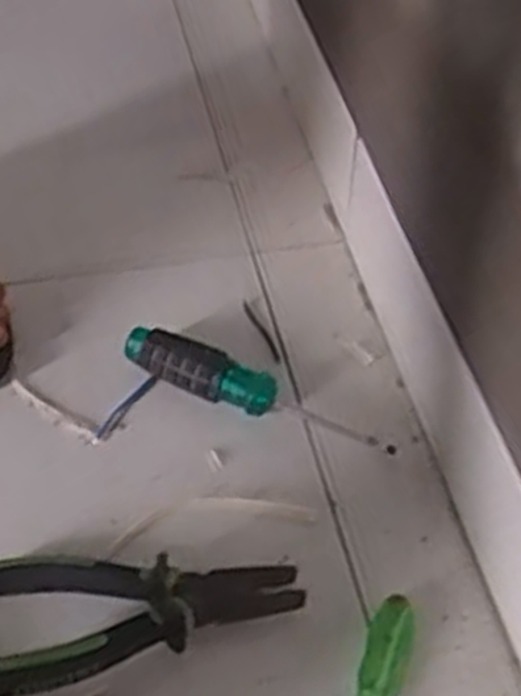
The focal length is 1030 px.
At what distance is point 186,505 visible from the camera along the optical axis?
616 millimetres

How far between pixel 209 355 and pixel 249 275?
0.366 ft

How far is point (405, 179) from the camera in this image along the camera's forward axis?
62.8 cm

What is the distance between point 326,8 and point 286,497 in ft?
1.20

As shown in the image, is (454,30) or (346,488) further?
(346,488)

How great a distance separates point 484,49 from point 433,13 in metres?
0.07

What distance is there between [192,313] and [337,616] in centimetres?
25.4

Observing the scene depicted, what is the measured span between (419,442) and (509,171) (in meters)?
0.23

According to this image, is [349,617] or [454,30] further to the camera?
[349,617]

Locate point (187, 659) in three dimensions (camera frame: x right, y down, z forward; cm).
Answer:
(-3.7, 16.2, 55.4)

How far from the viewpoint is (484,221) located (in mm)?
517

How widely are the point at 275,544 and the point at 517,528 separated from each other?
14.0 centimetres

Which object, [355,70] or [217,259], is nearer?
[355,70]

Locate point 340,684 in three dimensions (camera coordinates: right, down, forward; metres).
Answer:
(0.042, 0.174, 0.545)

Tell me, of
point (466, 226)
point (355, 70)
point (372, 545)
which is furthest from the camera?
point (355, 70)

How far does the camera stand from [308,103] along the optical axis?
84.3cm

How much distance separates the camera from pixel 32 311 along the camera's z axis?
2.392 ft

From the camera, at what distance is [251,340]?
718 mm

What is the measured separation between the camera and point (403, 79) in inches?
23.73

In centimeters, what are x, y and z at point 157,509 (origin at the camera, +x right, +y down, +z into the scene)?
(-6.0, 9.4, 61.4)

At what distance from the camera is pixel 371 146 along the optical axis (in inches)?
26.87

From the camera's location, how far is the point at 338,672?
21.63 inches

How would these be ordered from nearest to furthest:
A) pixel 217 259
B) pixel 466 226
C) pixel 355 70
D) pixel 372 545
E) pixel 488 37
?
pixel 488 37
pixel 466 226
pixel 372 545
pixel 355 70
pixel 217 259
